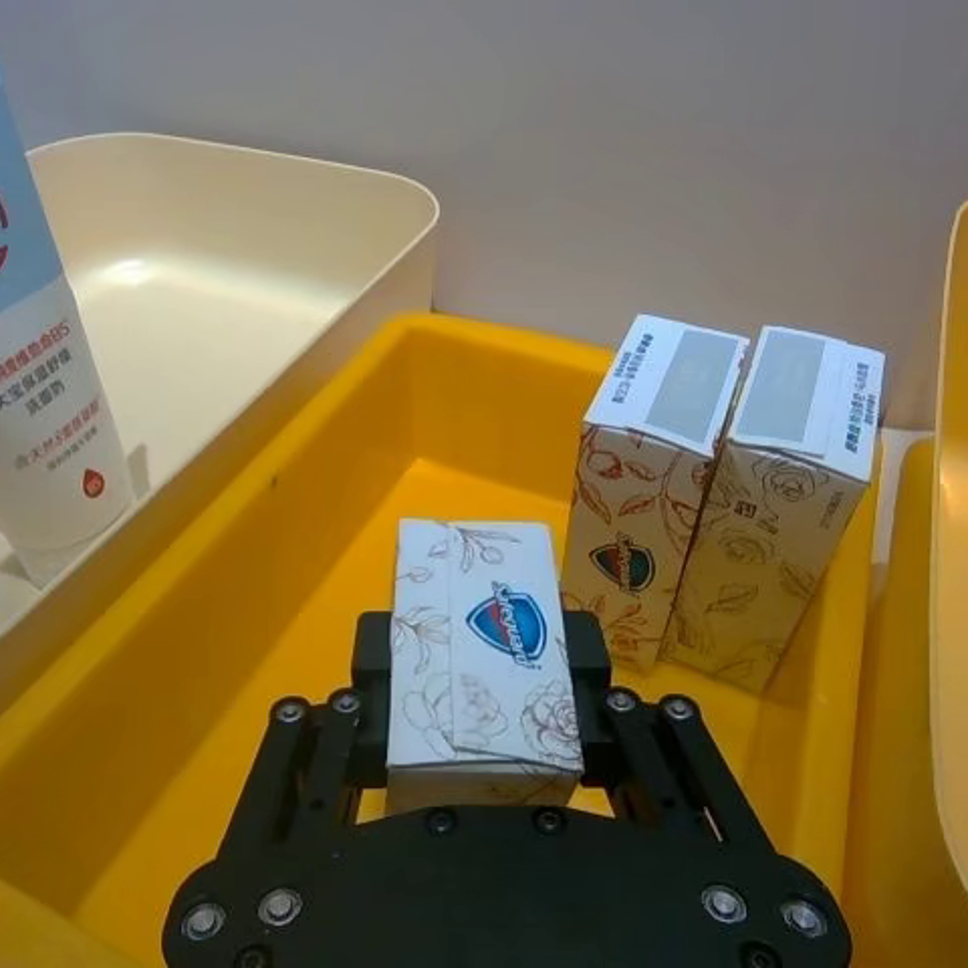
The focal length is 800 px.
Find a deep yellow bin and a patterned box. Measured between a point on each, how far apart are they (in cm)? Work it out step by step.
Deep yellow bin: pixel (49, 852), depth ≈ 19.5 cm
Patterned box: pixel (658, 414), depth ≈ 21.0 cm
Gap in the image plane ≈ 19.0 cm
Depth gap = 21.0 - 19.5 = 1.5 cm
Total distance = √(gap in the image plane² + depth gap²) = √(19.0² + 1.5²) = 19.1 cm
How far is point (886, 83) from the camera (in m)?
0.295
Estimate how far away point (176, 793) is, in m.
0.238
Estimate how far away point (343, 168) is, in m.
0.411
